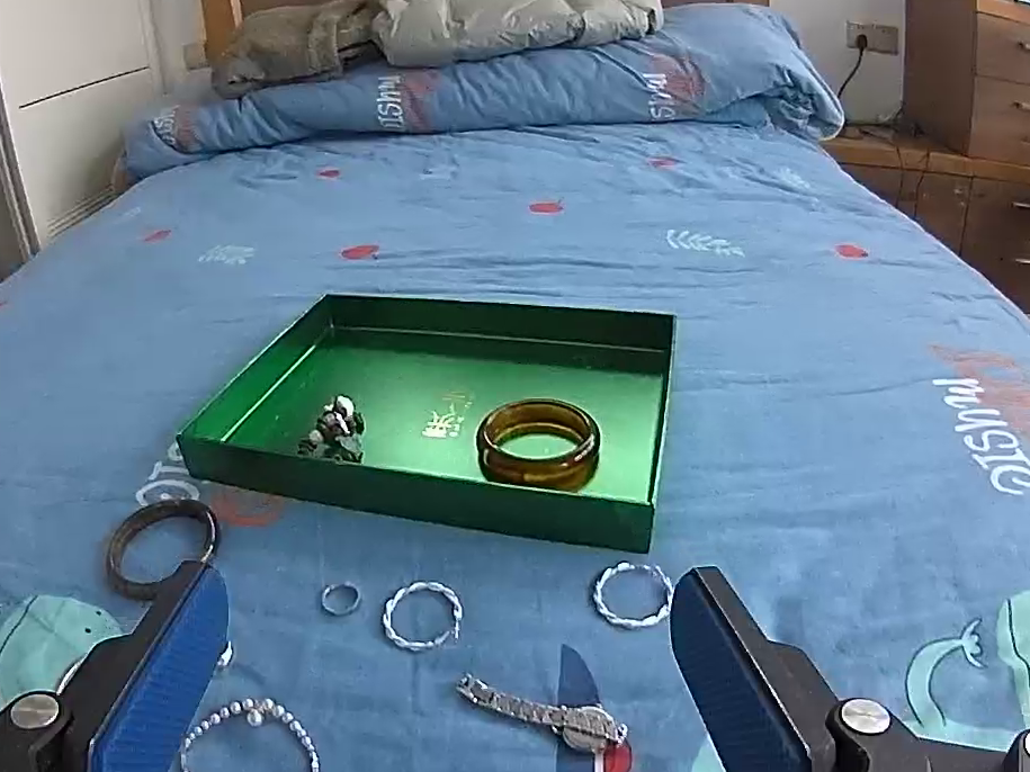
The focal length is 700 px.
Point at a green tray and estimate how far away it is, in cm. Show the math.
Location: (423, 366)
Edges: (232, 381), (662, 434)
Apparent size = √((662 − 232)² + (434 − 381)²) = 433 px
True size ≈ 30.7 cm
Distance = focal length × true size ÷ apparent size = 700 × 30.7 ÷ 433 = 49.6 cm
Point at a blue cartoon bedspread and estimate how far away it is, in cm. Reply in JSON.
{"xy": [924, 499], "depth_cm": 34.8}
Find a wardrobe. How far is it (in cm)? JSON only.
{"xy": [61, 66], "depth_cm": 143.7}
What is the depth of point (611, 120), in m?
1.294
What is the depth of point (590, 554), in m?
0.354
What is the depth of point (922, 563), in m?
0.308
